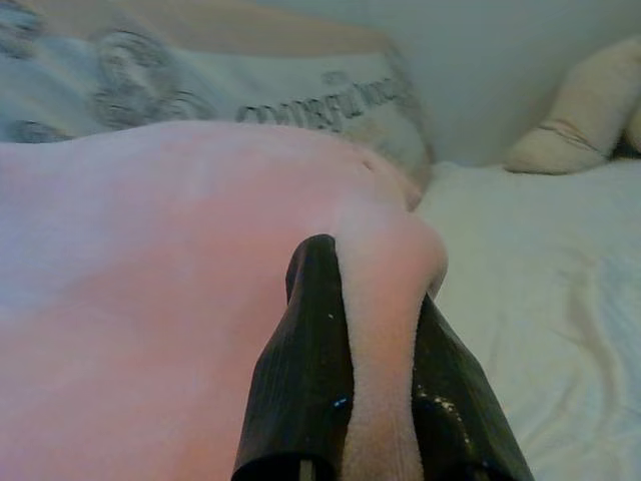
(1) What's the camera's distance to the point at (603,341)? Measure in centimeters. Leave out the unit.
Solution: 45.8
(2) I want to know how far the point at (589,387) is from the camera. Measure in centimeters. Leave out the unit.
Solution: 40.2
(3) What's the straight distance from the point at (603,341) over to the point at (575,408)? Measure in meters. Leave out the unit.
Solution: 0.119
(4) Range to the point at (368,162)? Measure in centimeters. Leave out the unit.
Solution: 16.6
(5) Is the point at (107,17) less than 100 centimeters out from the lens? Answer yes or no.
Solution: yes
